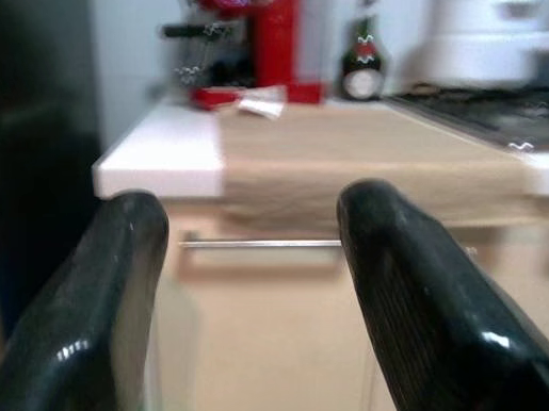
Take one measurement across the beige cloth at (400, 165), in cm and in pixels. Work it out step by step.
Actual span: about 34.7 cm
Edges: (225, 171), (521, 161)
Span in pixels = sqrt((521 - 225)^2 + (171 - 161)^2) = 296 px
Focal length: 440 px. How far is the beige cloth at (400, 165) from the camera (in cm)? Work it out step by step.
Distance = focal length * actual span / span in pixels = 440 * 34.7 / 296 = 51.6 cm
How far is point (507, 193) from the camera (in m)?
0.494
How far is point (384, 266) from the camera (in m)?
0.077
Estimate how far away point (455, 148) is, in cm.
54.7
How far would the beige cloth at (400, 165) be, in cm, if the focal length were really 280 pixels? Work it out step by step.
Distance = focal length * actual span / span in pixels = 280 * 34.7 / 296 = 32.8 cm
